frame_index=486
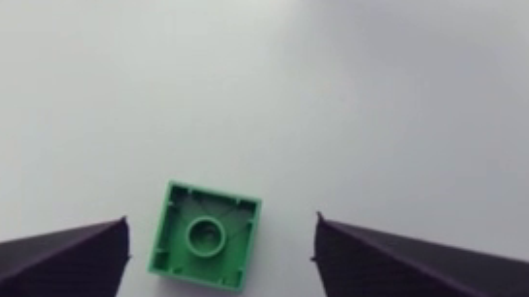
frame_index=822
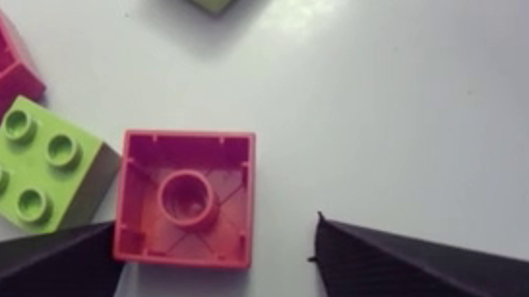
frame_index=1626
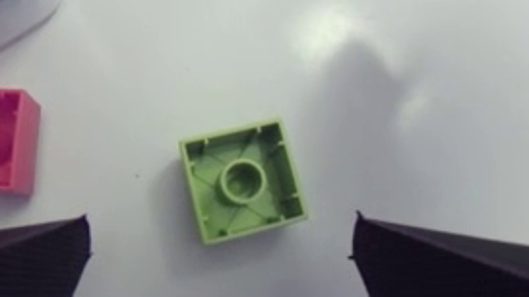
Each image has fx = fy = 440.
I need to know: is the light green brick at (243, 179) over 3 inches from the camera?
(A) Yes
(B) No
(A) Yes
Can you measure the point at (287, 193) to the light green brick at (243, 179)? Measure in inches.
0.6 inches
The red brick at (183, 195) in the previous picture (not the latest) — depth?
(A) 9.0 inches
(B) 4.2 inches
(B) 4.2 inches
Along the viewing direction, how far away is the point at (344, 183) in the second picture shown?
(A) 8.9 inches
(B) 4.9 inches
(B) 4.9 inches
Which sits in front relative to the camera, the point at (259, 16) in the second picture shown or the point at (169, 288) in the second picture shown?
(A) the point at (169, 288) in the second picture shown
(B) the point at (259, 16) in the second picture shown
(A) the point at (169, 288) in the second picture shown
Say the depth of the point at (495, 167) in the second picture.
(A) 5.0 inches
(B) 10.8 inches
(A) 5.0 inches
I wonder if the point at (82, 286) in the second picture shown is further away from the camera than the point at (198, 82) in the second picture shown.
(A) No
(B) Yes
(A) No
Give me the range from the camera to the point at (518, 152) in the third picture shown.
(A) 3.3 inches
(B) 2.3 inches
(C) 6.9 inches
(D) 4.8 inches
(C) 6.9 inches
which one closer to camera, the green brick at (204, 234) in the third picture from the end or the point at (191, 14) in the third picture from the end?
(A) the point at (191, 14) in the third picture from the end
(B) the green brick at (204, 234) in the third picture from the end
(B) the green brick at (204, 234) in the third picture from the end
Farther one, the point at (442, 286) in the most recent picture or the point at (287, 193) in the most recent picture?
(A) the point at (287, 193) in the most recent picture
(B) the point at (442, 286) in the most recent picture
(A) the point at (287, 193) in the most recent picture
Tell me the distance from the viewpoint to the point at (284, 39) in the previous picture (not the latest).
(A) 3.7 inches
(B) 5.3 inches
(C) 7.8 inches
(B) 5.3 inches
